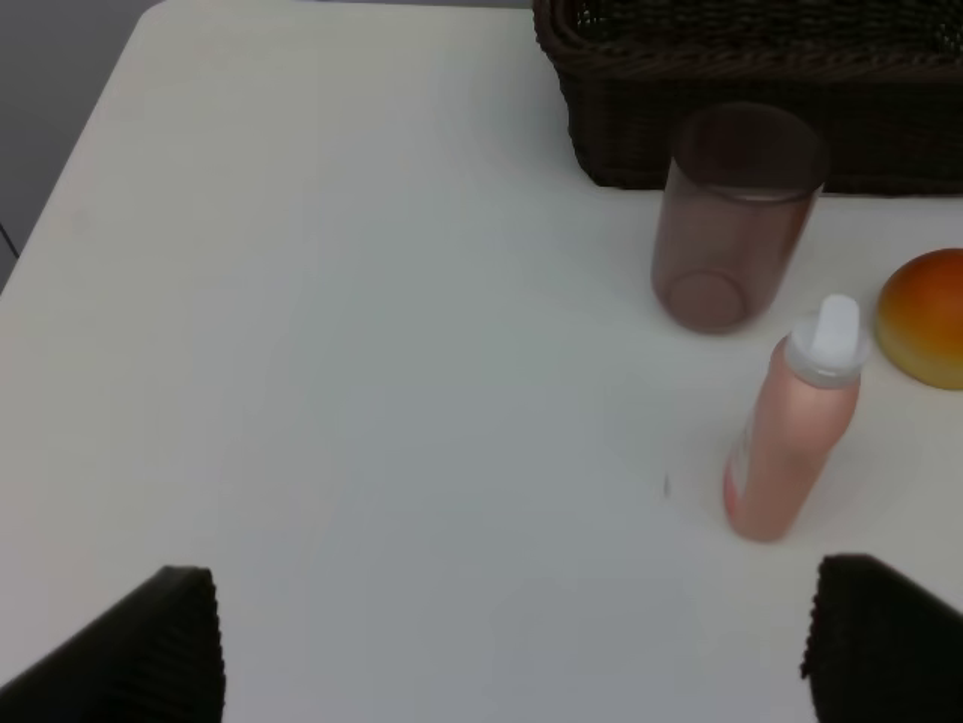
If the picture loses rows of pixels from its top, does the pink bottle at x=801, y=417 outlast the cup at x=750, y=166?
yes
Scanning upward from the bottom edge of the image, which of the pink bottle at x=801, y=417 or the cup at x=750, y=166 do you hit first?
the pink bottle
